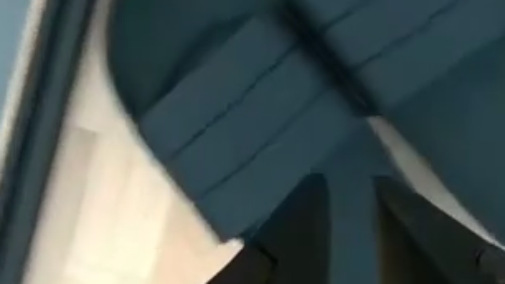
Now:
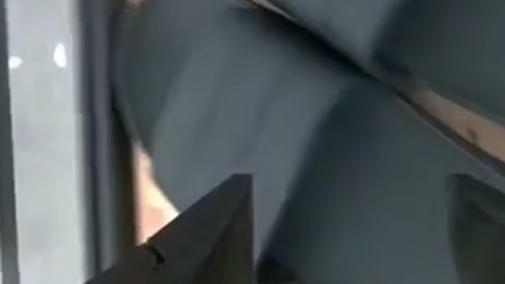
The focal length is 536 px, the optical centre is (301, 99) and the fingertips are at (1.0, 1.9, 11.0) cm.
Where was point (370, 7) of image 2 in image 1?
[406, 80]
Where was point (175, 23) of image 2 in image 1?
out of view
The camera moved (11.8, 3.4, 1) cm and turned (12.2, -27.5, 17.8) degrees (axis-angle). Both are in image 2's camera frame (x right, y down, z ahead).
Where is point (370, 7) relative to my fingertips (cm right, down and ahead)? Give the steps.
Match in image 1: (406, 80)
Lens distortion: small
With the camera's turn undone = (406, 80) rotated by (-12.2, 27.5, -17.8) degrees = (732, 118)
Shift in x = 732 − 370 = 362 px
Pixels from centre = 732 − 301 = 431 px
Depth = (focal length × move right − pixels from centre × move ahead) ÷ shift = (536 × 11.8 − 431 × 1) ÷ 362 = (6324.8 − 431) ÷ 362 = 5893.8 ÷ 362 = 16.3 cm
Right of the camera = (x − centre x) × depth ÷ focal length = (370 − 301) × 16.3 ÷ 536 = 2.1 cm
Down from the camera = (y − centre y) × depth ÷ focal length = (7 − 99) × 16.3 ÷ 536 = -2.8 cm
Offset = (right, down, depth) − fingertips = (2.1, -2.8, 16.3) − (1.0, 1.9, 11.0) = (1.1, -4.7, 5.3) cm
Between the fingers? no
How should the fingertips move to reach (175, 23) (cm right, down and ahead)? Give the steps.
Match in image 1: out of view, so can't triangulate
Estimated depth ≈ 22.5 cm
Right of the camera = (x − centre x) × depth ÷ focal length = (175 − 301) × 22.5 ÷ 536 = -5.3 cm
Down from the camera = (y − centre y) × depth ÷ focal length = (23 − 99) × 22.5 ÷ 536 = -3.2 cm
Offset = (right, down, depth) − fingertips = (-5.3, -3.2, 22.5) − (1.0, 1.9, 11.0) = (-6.3, -5.1, 11.5) cm
Between the fingers? no
